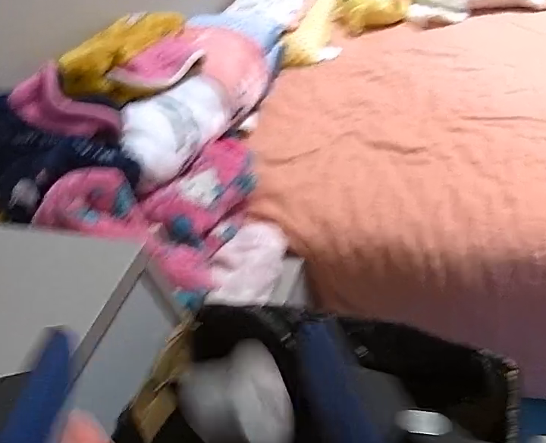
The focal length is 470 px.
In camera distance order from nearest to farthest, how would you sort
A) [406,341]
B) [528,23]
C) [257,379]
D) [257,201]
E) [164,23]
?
1. [406,341]
2. [257,379]
3. [257,201]
4. [164,23]
5. [528,23]

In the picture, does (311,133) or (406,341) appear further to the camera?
(311,133)

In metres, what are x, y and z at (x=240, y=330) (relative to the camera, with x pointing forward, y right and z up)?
(0.440, -0.029, -0.105)

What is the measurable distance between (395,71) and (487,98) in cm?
24.5

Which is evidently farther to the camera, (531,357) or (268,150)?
(268,150)

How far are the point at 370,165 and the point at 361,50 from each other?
18.88 inches

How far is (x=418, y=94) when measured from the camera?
0.952 metres

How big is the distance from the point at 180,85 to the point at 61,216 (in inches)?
15.26

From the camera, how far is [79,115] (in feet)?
1.941

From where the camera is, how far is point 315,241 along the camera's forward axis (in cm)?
76.0

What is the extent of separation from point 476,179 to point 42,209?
681 mm

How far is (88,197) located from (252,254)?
27.6 centimetres

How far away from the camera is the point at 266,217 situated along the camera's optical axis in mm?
794

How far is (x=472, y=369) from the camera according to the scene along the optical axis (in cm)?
32.2

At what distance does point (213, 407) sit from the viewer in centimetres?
45.5

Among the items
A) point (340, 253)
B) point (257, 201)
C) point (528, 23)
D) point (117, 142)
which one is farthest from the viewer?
point (528, 23)

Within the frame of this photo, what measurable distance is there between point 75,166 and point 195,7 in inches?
36.21

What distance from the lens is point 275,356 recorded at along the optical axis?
43.8 cm

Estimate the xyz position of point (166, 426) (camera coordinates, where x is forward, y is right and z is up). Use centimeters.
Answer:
(42.4, -10.0, -20.6)

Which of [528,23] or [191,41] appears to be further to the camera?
[528,23]

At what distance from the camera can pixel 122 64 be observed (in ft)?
2.513

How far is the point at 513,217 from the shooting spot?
66.9cm

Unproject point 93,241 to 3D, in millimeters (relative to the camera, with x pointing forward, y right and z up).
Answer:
(417, -169, -19)
